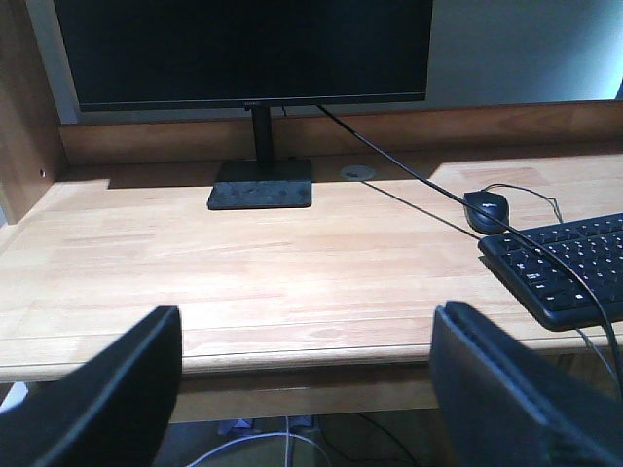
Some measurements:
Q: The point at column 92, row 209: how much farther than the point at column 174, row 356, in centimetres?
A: 69.2 centimetres
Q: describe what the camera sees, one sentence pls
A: A light wooden desk with a black monitor at the back, a black keyboard and mouse on the right, some loose cables, and two dark blurry gripper fingers in the foreground.
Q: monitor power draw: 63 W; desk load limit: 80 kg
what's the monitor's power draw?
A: 63 W
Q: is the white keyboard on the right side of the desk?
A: There's a keyboard on the right, but it's black, not white.
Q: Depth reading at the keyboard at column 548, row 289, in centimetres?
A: 55.1 centimetres
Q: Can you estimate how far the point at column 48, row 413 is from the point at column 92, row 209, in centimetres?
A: 79.6 centimetres
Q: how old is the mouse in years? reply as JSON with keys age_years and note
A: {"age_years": null, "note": "can't tell the mouse's age from a photo"}
